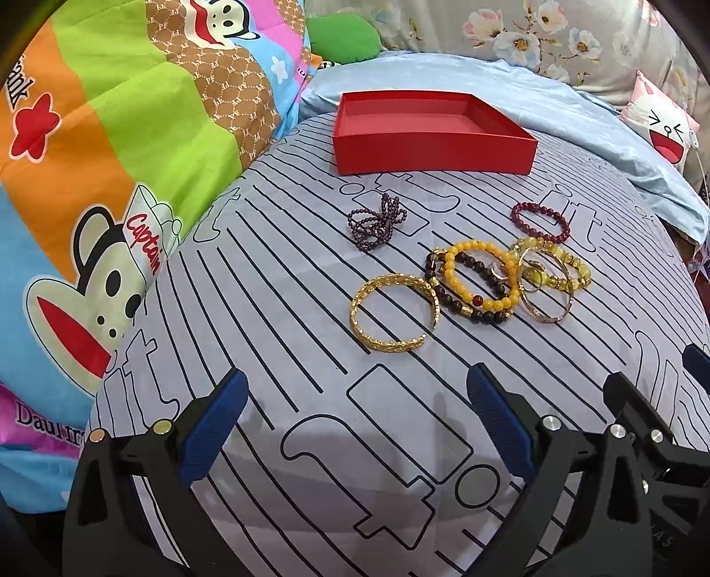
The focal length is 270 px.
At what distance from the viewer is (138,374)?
6.33 inches

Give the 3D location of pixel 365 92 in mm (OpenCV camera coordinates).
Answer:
(19, -347, 395)

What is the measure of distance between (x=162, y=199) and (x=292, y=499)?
12.59 inches

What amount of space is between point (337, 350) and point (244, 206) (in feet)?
0.651

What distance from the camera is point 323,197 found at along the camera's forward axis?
0.266m

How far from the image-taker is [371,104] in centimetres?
41.2

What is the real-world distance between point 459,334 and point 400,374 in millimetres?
46

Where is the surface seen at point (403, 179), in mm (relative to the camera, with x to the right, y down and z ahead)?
(52, -117, 275)

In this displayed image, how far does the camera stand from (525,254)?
197 millimetres

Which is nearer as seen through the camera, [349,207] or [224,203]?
[349,207]

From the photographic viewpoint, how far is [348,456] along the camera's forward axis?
0.413ft

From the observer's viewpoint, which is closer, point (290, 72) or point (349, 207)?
point (349, 207)

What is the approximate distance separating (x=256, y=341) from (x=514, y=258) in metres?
0.202

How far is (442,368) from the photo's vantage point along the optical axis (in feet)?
0.500

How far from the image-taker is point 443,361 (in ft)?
0.509

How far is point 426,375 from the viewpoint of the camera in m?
0.151

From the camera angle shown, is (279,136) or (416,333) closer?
(416,333)

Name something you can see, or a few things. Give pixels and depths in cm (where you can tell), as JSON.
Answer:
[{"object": "striped bedsheet", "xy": [275, 284], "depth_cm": 20.5}, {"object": "gold cuff", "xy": [394, 312], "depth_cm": 18.1}, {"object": "red bead bracelet", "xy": [540, 220]}, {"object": "red box", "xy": [433, 149], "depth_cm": 25.7}, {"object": "purple bead strand", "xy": [377, 220]}, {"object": "dark bead bracelet", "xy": [462, 306]}]
